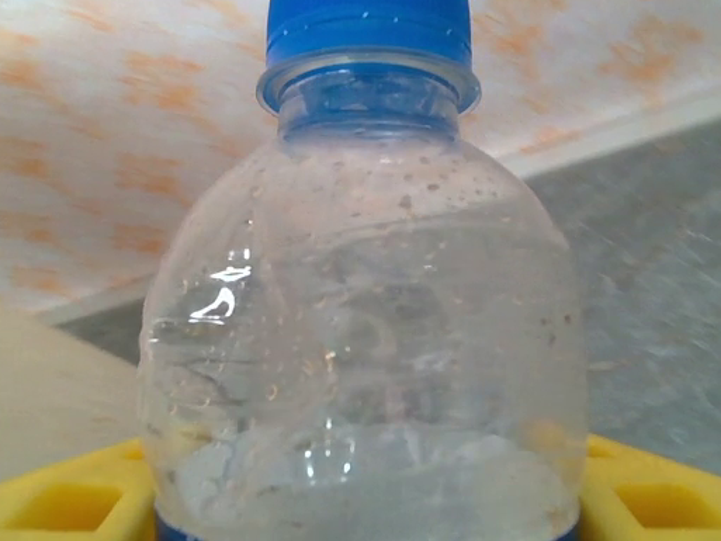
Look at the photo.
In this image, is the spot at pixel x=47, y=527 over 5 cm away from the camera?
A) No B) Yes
B

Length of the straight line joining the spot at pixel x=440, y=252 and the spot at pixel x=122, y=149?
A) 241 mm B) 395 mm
B

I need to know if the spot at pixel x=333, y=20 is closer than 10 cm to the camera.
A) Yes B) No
A

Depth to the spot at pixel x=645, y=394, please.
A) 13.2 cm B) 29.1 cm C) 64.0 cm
B

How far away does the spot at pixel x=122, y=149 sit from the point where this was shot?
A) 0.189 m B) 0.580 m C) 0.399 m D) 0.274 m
C

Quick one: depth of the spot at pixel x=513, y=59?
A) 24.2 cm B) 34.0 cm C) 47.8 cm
B

